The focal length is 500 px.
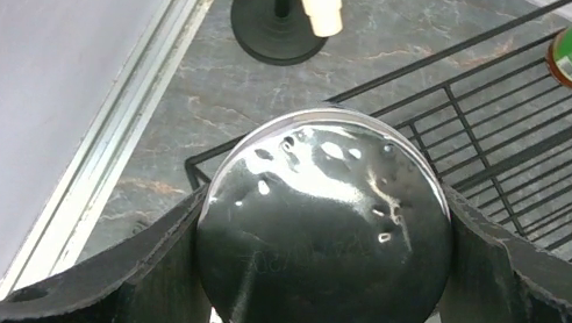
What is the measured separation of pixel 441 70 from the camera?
56.4 cm

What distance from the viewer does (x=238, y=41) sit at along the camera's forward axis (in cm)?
56.2

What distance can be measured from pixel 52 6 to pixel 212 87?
0.180m

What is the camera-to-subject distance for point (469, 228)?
102mm

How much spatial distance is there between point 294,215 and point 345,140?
2.0 centimetres

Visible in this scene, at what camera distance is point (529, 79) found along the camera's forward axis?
0.561 m

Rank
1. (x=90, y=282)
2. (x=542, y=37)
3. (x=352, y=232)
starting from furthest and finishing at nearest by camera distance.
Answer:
(x=542, y=37) > (x=352, y=232) > (x=90, y=282)

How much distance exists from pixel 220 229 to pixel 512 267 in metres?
0.061

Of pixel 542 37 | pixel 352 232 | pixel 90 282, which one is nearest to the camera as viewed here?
pixel 90 282

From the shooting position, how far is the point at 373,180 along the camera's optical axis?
10.9 centimetres

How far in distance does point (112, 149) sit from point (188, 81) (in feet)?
0.364

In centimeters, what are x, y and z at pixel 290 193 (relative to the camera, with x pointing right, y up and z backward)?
(0.1, -0.7, -11.0)

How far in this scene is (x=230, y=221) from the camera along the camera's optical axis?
0.112m

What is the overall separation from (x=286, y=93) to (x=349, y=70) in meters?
0.077

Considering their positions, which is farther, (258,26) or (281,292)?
(258,26)

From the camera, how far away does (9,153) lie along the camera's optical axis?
1.576 ft

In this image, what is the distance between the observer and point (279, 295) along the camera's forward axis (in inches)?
4.43

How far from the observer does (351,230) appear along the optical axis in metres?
0.109

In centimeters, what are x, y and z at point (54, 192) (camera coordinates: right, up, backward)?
(-25.3, -3.3, -57.9)

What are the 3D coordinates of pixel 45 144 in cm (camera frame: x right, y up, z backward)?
(-24.0, 1.8, -52.8)

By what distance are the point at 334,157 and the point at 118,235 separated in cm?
46.9

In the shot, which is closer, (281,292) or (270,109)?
(281,292)

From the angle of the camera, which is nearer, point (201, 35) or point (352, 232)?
point (352, 232)
